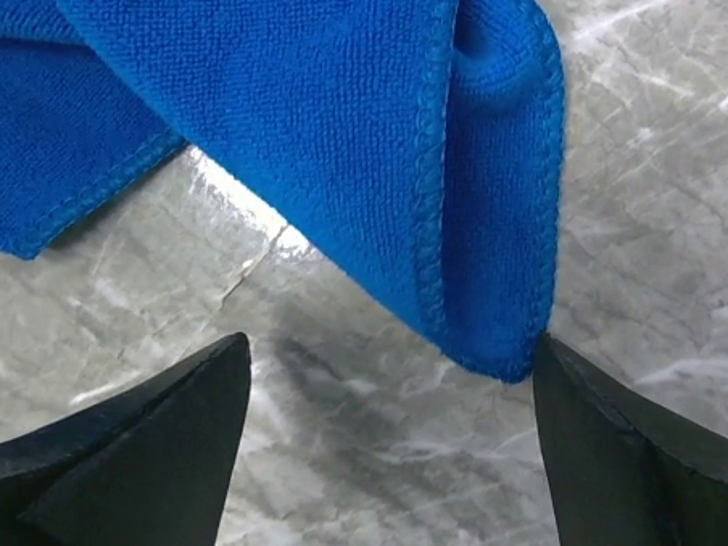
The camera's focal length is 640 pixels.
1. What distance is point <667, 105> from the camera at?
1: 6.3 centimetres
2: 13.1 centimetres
2
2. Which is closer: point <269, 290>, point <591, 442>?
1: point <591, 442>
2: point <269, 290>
1
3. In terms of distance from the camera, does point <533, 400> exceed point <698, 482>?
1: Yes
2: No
1
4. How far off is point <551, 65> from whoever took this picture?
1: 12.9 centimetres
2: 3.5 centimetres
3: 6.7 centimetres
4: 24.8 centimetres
1
